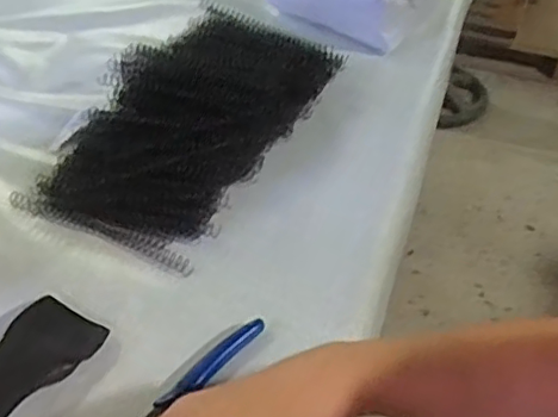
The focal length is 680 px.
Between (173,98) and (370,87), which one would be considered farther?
(370,87)

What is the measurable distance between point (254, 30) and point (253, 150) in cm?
19.2

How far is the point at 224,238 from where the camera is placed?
532 mm

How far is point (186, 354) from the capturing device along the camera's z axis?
46.3cm

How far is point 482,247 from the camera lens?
1.653 m

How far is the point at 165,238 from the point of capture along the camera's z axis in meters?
0.533

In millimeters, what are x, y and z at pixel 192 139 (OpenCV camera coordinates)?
(-73, -58, 567)

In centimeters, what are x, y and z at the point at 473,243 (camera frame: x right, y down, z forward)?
(46.6, 8.3, 165.7)

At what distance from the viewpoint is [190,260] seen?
1.703 ft

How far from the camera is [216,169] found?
0.554 meters

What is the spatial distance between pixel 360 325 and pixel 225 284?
10.2cm

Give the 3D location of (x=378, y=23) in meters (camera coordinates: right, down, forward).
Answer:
(0.109, -0.202, 0.733)

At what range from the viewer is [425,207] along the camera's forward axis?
1.702 m

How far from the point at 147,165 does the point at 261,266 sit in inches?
5.33

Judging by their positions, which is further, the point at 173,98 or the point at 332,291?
the point at 173,98

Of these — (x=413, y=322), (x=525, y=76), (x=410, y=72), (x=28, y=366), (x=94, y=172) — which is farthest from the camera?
(x=525, y=76)

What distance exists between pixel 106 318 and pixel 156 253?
6.9 cm

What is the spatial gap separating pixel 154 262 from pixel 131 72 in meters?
0.192

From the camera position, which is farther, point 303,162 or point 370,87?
point 370,87

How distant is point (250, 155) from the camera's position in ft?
1.860

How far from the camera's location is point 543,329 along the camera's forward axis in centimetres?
38.2

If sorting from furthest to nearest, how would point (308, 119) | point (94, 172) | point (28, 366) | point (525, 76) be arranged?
point (525, 76)
point (308, 119)
point (94, 172)
point (28, 366)

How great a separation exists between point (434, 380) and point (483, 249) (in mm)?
1358
